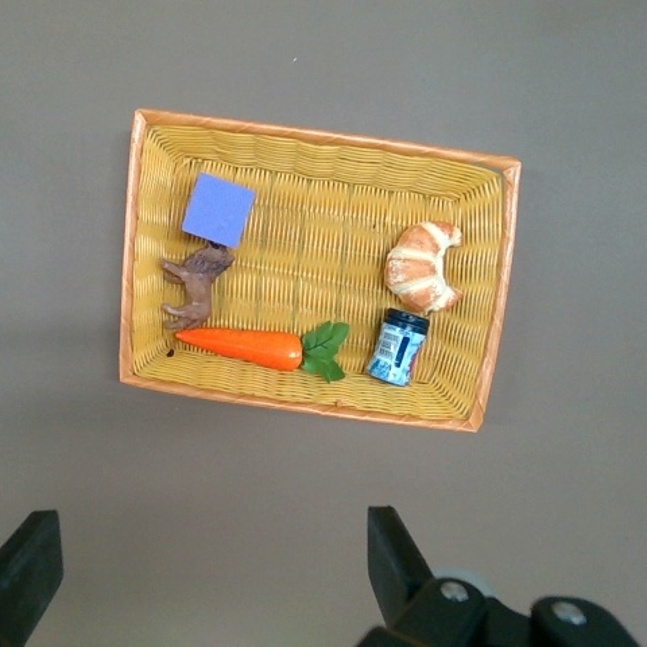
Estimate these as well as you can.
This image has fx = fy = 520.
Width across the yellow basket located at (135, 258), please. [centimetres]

Maybe 39.5 cm.

